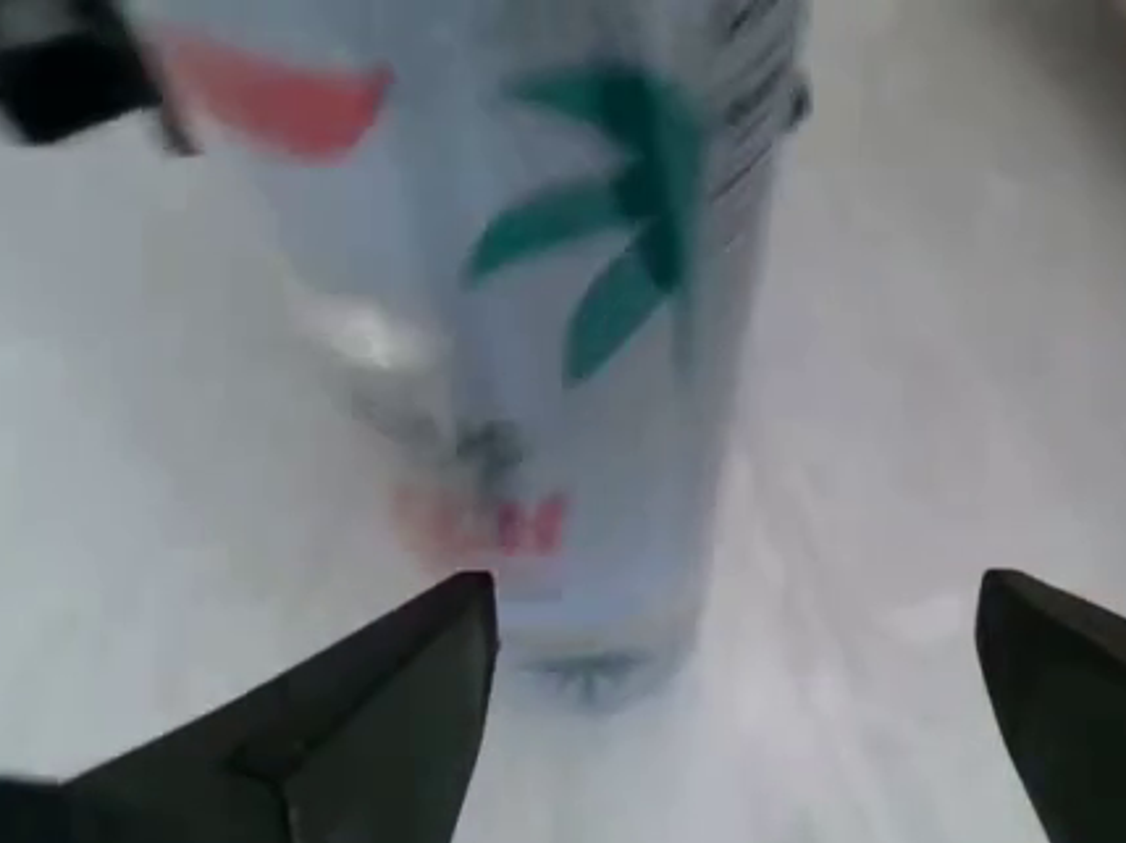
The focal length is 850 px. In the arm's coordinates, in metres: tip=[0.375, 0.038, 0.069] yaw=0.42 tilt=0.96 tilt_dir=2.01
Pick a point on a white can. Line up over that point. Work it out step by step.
White can: at (505, 153)
Spot straight below the gripper: (726, 770)
Gap right in the picture ≈ -0.023 m
Gap up in the picture ≈ 0.019 m
Picture right, in the arm's axes = (cos(yaw), sin(yaw)) = (cos(0.42), sin(0.42)) = (0.913, 0.408)
Picture up, in the arm's axes = (-sin(yaw), cos(yaw)) = (-0.408, 0.913)
Move = gap right · picture right + gap up · picture up = -0.023 · (0.913, 0.408) + 0.019 · (-0.408, 0.913) = (-0.029, 0.008) m
New position = tip + move = (0.375, 0.038) + (-0.029, 0.008) = (0.346, 0.046) m
Distance to move = √((-0.029)² + 0.008²) = 0.030 m
Lined up before moving (within 0.02 m)? 0.030 ≥ 0.02, so no
